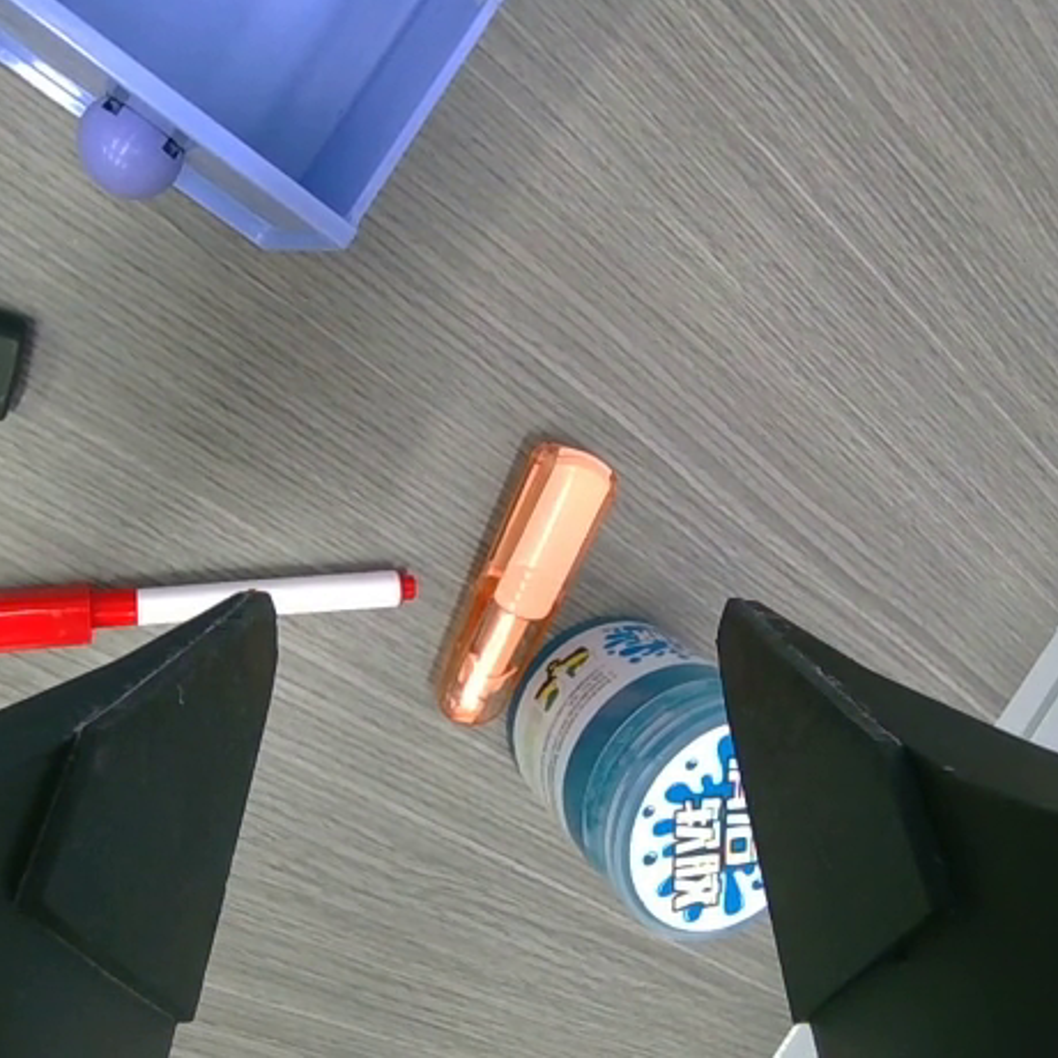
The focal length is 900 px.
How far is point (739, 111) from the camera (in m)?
0.259
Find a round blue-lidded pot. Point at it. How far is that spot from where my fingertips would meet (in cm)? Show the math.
Where the fingertips would meet: pixel (492, 614), depth ≈ 14.9 cm
Round blue-lidded pot: pixel (615, 723), depth ≈ 23.0 cm
Forward = object depth − fingertip depth = 23.0 − 14.9 = 8.1 cm
Right of the fingertips ≈ 3.0 cm
Down from the fingertips ≈ 3.8 cm
Straight-line distance = √(forward² + right² + down²) = √(8.1² + 3.0² + 3.8²) = 9.4 cm
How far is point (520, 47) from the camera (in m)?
0.232
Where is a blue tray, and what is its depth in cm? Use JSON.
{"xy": [267, 81], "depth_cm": 21.0}
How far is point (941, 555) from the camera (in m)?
0.330
